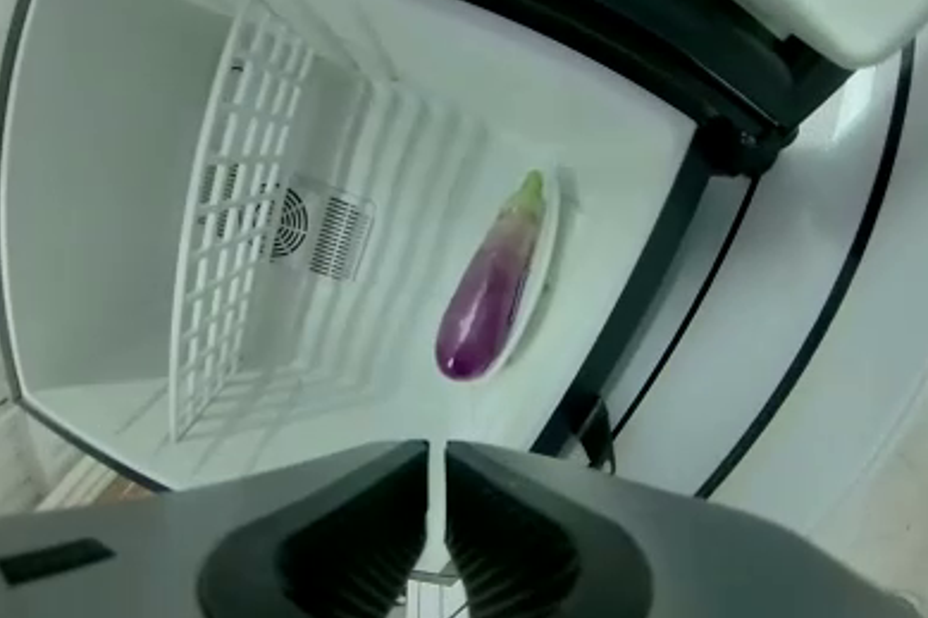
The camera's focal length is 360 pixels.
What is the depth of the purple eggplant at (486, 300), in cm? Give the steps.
Real size ~ 17.4 cm
Edge pixels: (456, 378), (538, 172)
Size in pixels = sqrt((538 - 456)**2 + (378 - 172)**2) = 222 px
Distance from the camera = focal length * real size / size in pixels = 360 * 17.4 / 222 = 28.2 cm
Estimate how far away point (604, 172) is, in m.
0.219
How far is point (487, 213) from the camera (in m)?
0.379
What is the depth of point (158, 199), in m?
0.324
